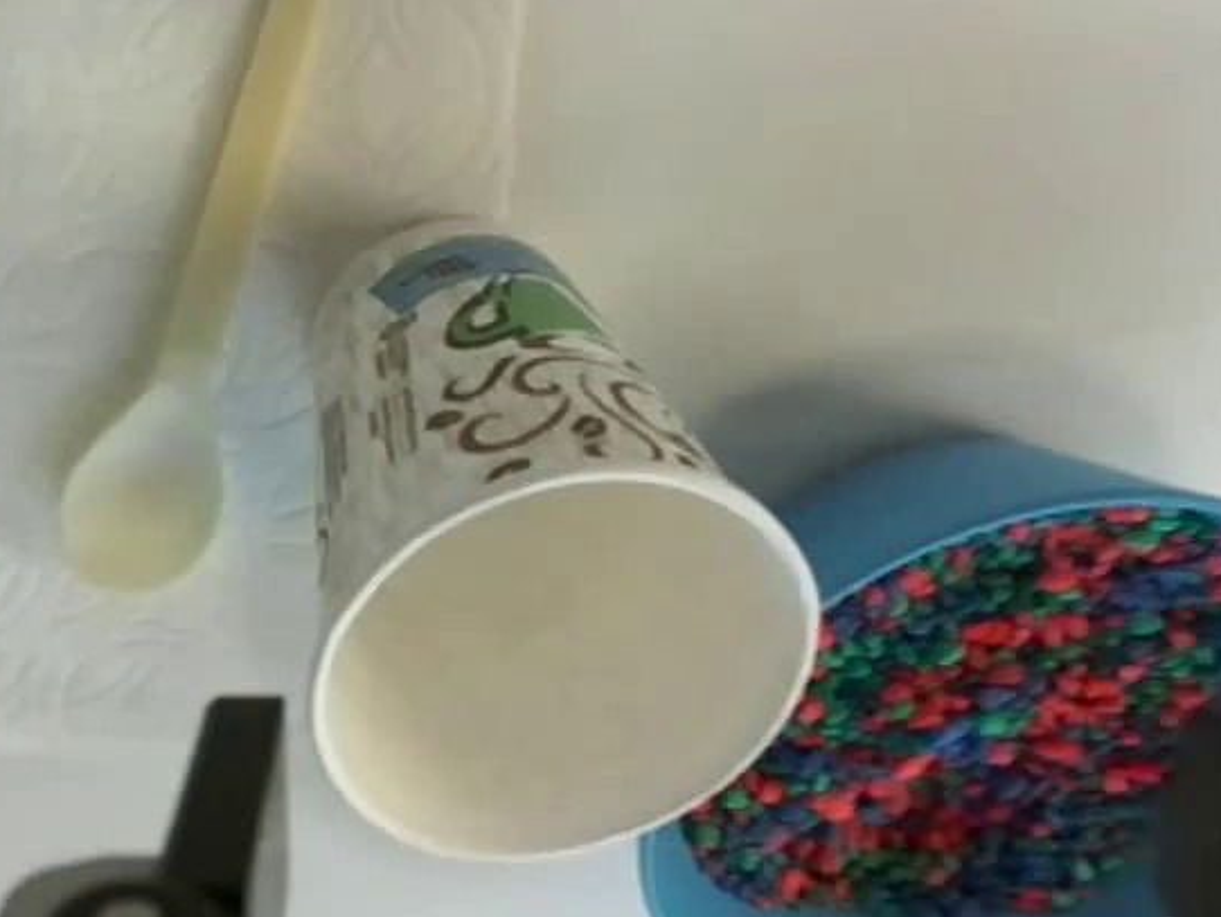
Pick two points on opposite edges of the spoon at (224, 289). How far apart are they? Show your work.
Actual size ≈ 12.5 cm
Endpoints: (108, 586), (314, 61)
Size in pixels = sqrt((314 - 108)^2 + (586 - 61)^2) = 564 px
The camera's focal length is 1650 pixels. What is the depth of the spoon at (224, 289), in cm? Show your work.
Distance from the camera = focal length * actual size / size in pixels = 1650 * 12.5 / 564 = 36.6 cm
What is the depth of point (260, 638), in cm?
40.8
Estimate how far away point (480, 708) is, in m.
0.288
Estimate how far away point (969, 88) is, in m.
0.345
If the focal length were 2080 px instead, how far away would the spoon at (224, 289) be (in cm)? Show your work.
Distance from the camera = focal length * actual size / size in pixels = 2080 * 12.5 / 564 = 46.1 cm
